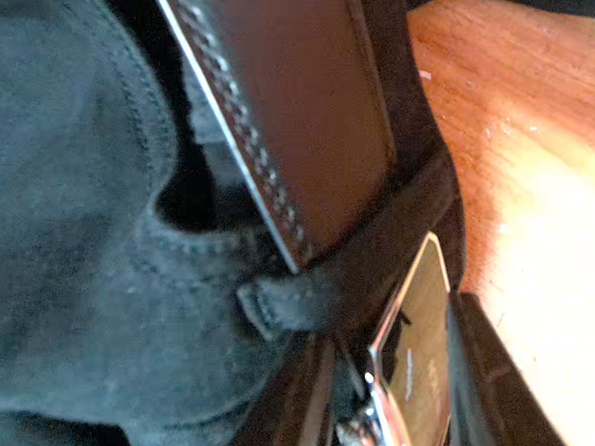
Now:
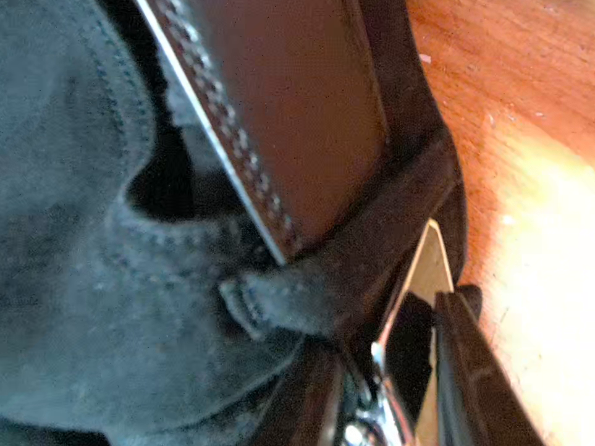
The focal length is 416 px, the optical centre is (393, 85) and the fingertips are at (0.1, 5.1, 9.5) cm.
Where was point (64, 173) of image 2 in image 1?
[92, 186]
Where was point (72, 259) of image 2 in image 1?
[103, 266]
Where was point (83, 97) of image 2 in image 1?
[110, 116]
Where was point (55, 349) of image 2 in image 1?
[89, 348]
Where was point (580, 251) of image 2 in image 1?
[572, 258]
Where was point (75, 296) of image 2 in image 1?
[107, 300]
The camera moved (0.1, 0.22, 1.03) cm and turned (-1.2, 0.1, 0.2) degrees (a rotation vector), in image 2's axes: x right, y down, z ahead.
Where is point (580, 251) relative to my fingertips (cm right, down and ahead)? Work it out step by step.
In image 1: (572, 258)
Lens distortion: small, but non-square pixels can throw off triangulation
Depth by eye ≈ 15.3 cm
Right of the camera ≈ 6.9 cm
Down from the camera ≈ 5.7 cm
Offset = (right, down, depth) − fingertips = (6.9, 5.7, 15.3) − (0.1, 5.1, 9.5) = (6.8, 0.6, 5.8) cm
Between the fingers? no
